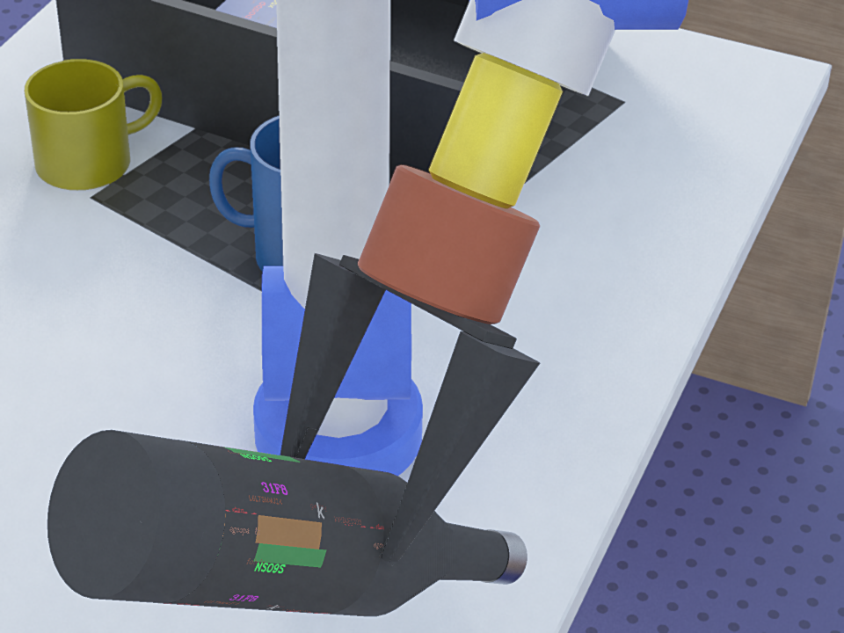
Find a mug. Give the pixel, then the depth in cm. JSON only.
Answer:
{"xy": [87, 134], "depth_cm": 155.4}

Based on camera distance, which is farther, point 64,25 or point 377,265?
point 64,25

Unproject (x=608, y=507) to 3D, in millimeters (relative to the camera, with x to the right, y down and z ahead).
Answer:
(131, 134, 1327)

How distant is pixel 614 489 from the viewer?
4.398 ft

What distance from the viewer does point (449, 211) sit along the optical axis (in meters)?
0.904

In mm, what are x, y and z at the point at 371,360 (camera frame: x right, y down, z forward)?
(-34, 29, 1267)

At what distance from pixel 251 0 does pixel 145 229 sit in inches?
10.48

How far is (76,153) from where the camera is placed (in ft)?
5.129

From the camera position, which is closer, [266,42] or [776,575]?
[266,42]

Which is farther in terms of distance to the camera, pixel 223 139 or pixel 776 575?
pixel 776 575

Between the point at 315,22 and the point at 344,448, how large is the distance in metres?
0.315

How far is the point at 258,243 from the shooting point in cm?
149.9

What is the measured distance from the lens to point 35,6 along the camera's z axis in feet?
10.050

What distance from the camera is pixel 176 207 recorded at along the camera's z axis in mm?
1574

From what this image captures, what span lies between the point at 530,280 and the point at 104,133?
1.225 ft

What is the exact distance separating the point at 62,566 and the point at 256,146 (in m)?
0.657

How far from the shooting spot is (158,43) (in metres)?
1.618

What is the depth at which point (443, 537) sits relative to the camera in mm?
992
